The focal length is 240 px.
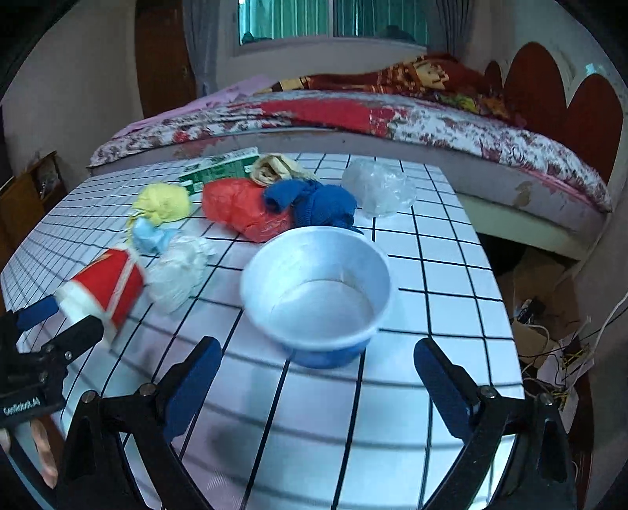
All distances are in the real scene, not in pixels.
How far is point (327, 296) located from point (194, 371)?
116 millimetres

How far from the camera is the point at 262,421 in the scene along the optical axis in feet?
0.380

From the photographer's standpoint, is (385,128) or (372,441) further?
(385,128)

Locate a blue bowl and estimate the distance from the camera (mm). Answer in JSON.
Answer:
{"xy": [318, 294], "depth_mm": 182}

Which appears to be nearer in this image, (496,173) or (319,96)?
(496,173)

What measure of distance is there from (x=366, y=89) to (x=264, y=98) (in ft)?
2.046

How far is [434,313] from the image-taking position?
0.530 feet

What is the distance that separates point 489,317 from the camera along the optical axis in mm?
152

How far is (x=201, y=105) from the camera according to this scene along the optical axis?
0.676 meters

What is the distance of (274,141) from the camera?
470 mm

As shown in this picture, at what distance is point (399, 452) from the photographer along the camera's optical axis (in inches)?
3.81

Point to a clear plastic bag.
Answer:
[379, 188]

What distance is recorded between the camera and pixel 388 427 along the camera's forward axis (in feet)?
0.357

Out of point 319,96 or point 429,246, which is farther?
point 319,96

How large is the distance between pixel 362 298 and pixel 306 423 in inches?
3.82

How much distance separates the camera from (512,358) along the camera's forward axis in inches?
4.87

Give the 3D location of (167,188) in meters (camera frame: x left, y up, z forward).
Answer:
(0.192, 0.105, 0.256)

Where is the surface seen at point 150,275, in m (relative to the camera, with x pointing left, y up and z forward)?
(0.119, -0.004, 0.145)

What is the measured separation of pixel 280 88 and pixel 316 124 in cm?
88.4
